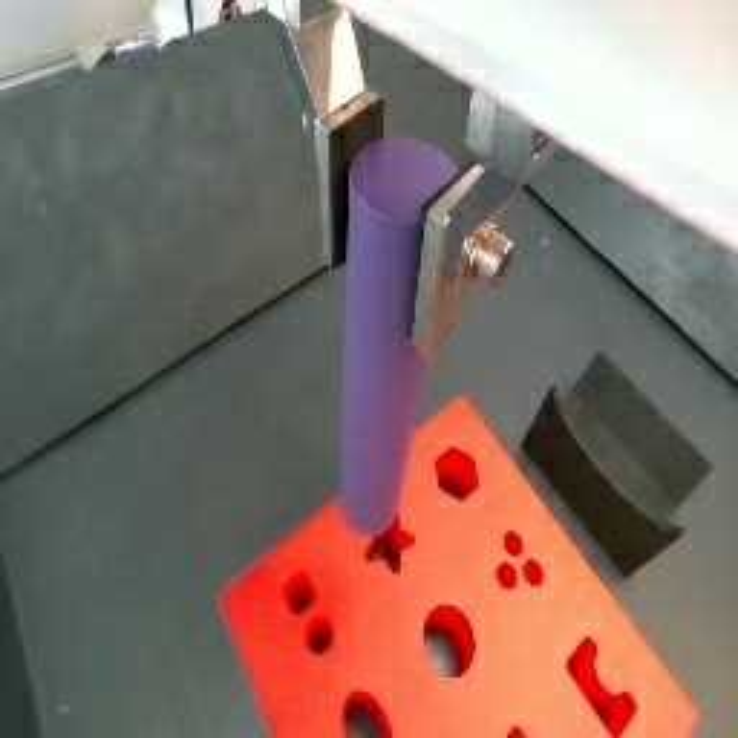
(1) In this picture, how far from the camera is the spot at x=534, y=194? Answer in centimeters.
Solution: 60.8cm
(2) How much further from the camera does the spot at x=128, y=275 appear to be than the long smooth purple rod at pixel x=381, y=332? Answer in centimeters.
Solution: 26.7cm
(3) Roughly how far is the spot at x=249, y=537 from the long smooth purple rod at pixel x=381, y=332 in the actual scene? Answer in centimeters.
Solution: 27.3cm
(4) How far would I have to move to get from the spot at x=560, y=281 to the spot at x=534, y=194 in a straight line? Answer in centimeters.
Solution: 12.3cm
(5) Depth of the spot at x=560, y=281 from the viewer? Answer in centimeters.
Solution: 53.5cm
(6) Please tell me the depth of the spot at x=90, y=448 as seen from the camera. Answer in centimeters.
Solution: 40.6cm
